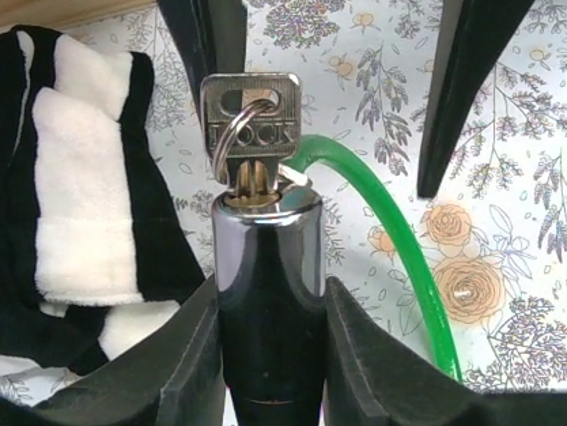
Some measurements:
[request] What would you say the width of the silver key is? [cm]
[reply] Looks like 1.8 cm.
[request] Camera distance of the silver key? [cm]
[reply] That's 10.8 cm.
